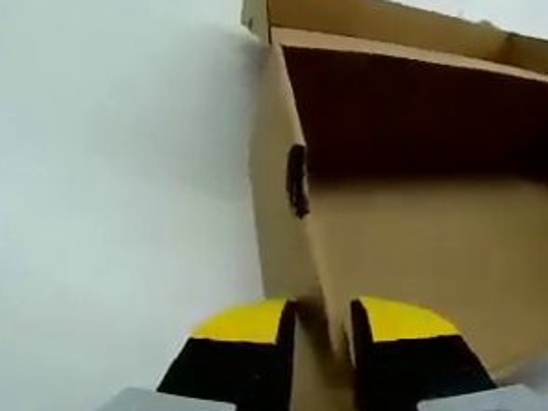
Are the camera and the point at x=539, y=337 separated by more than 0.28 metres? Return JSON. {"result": false}
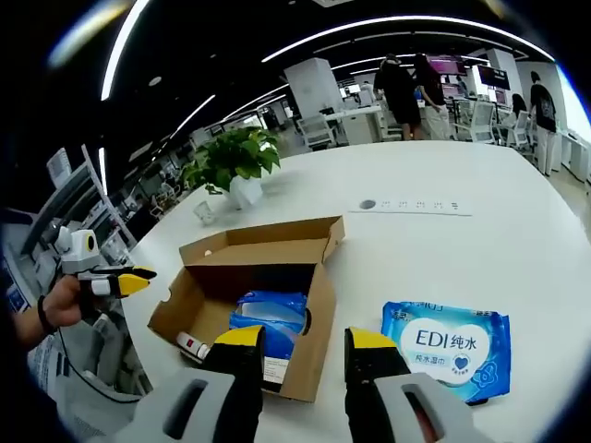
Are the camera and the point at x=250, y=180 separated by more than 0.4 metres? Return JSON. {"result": true}
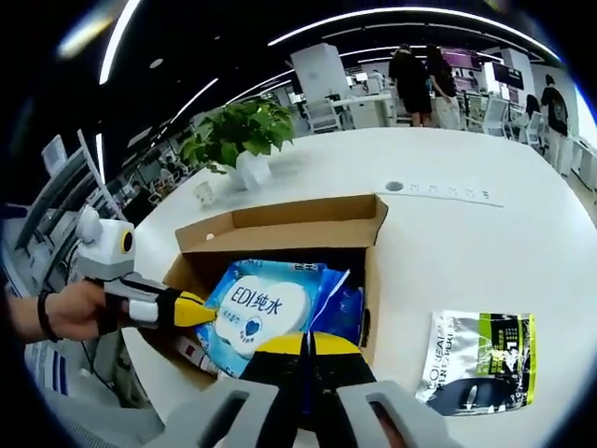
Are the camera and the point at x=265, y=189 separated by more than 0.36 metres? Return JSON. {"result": true}
